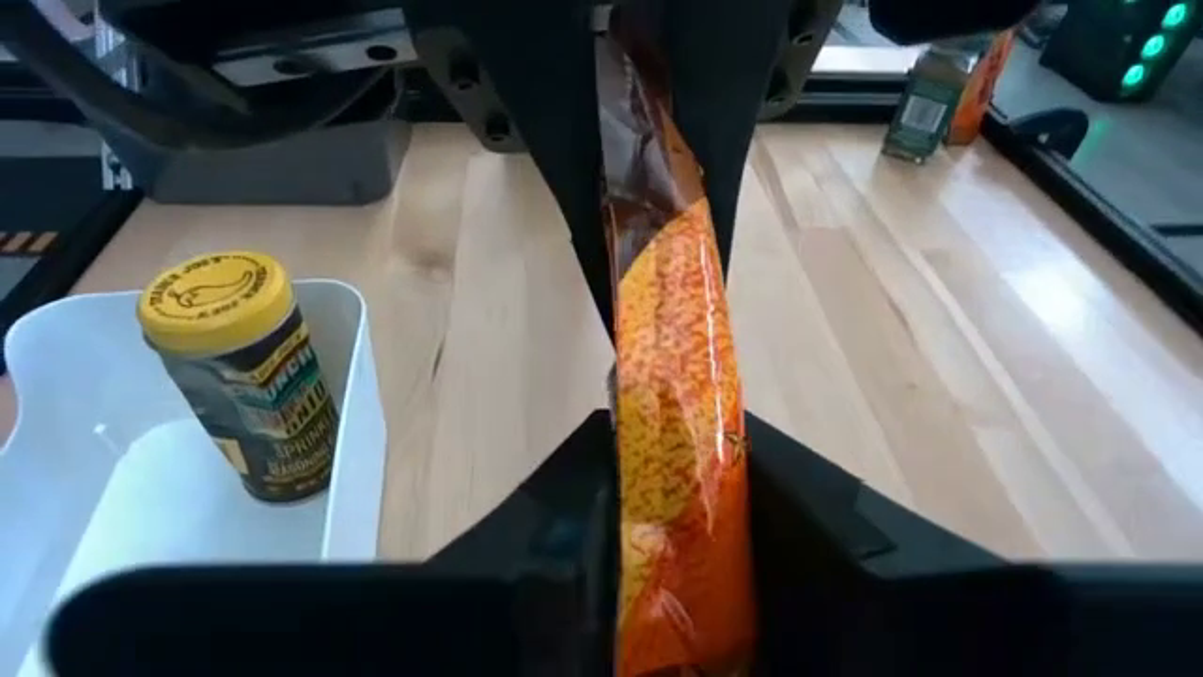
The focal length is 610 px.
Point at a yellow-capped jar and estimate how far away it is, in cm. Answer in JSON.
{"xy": [218, 316], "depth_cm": 20.7}
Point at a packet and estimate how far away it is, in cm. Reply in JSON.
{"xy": [687, 600], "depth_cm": 7.2}
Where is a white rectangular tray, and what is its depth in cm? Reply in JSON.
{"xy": [123, 495], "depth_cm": 27.7}
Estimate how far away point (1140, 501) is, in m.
0.301
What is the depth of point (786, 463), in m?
0.081
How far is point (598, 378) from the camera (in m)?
0.342
